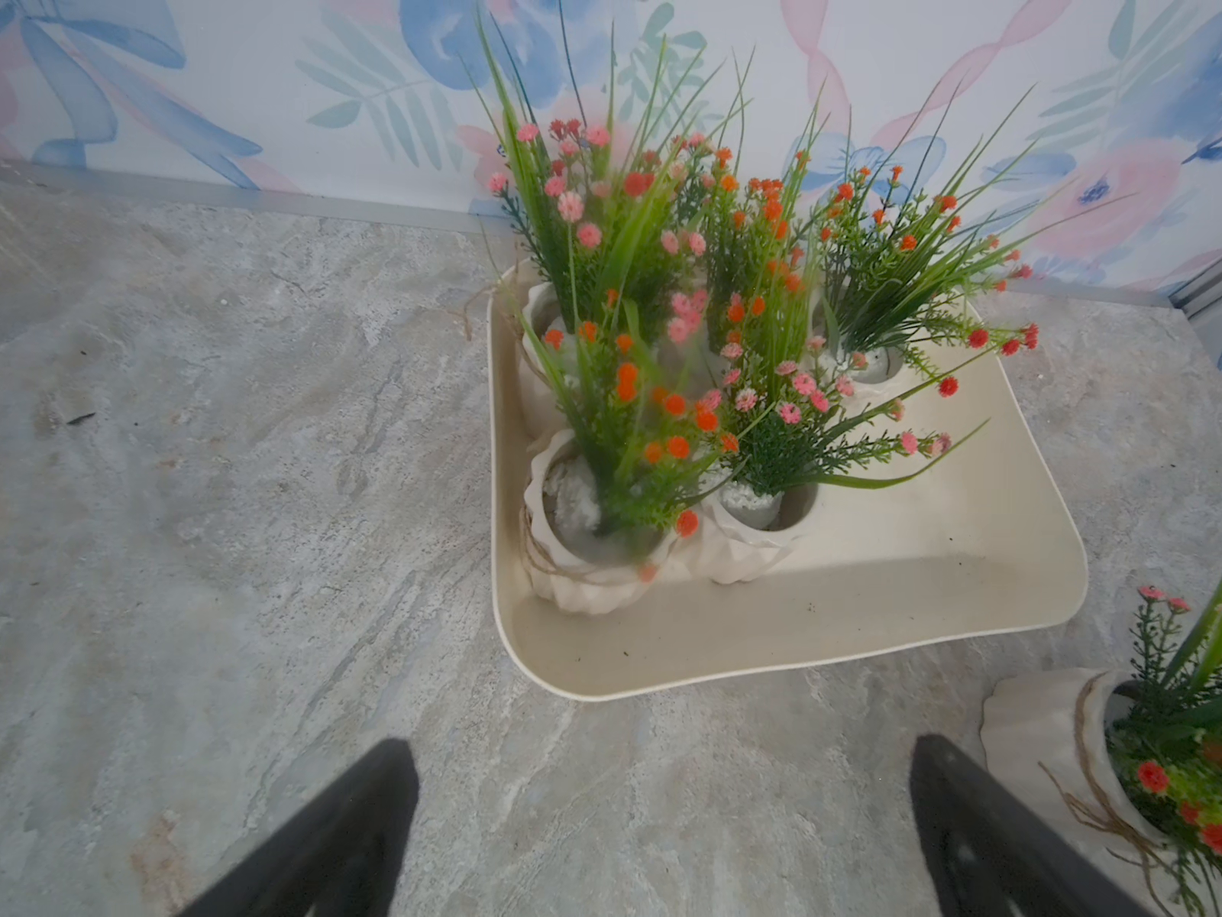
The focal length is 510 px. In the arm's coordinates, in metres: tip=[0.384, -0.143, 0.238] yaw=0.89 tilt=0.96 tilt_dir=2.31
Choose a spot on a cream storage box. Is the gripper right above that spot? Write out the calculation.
Cream storage box: pixel (894, 578)
Going straight down, the gripper lands at: (579, 752)
Offset right in the picture: about 0.219 m
Offset up in the picture: about 0.106 m
Picture right, in the arm's axes = (cos(yaw), sin(yaw)) = (cos(0.89), sin(0.89)) = (0.629, 0.777)
Picture up, in the arm's axes = (-sin(yaw), cos(yaw)) = (-0.777, 0.629)
Move = offset right * picture right + offset up * picture up = 0.219 * (0.629, 0.777) + 0.106 * (-0.777, 0.629) = (0.055, 0.237) m
Goal = tip + move = (0.384, -0.143) + (0.055, 0.237) = (0.439, 0.094) m
Length of the move = sqrt(0.055^2 + 0.237^2) = 0.243 m
Lined up (within 0.02 m)? 0.243 >= 0.02, so no
